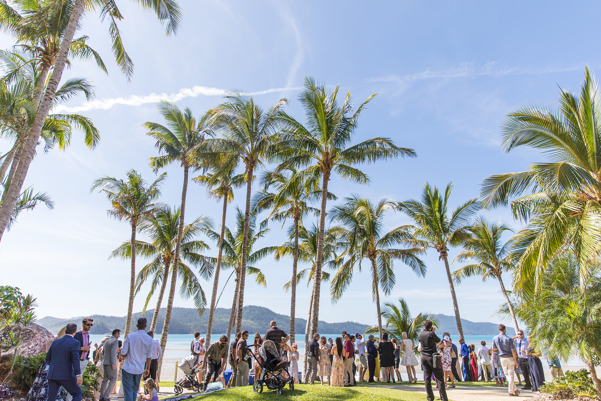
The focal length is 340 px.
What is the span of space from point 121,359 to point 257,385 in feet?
23.7

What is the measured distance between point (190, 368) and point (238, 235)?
15479 mm

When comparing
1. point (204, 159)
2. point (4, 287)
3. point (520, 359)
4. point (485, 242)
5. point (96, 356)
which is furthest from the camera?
point (485, 242)

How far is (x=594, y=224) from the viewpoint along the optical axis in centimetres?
773

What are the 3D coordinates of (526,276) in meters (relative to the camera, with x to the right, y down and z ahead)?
(6.10, 2.04, 9.05)

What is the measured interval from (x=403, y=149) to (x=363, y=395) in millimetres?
10858

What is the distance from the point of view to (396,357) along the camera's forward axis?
14.5 m

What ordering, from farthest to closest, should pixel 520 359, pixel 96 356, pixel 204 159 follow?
pixel 204 159 → pixel 520 359 → pixel 96 356

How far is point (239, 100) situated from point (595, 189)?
14.1 m

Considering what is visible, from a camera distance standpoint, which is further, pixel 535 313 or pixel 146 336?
pixel 535 313

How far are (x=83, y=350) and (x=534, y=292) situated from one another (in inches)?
434

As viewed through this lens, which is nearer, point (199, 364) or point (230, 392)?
point (230, 392)

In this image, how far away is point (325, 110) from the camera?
1516 cm

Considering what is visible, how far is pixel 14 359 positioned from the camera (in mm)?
7129

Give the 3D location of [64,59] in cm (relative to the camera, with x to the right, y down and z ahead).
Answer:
(-665, -397, 945)

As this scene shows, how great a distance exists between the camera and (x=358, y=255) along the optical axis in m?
20.4

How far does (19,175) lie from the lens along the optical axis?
8320 mm

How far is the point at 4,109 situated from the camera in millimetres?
9812

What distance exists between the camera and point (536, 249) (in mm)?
8984

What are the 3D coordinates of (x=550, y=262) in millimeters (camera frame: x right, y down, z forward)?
(6765, 1670, 9094)

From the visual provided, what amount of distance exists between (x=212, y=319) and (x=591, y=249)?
65.7ft

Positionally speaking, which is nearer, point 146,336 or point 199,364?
point 146,336

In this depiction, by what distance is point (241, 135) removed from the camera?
16531mm
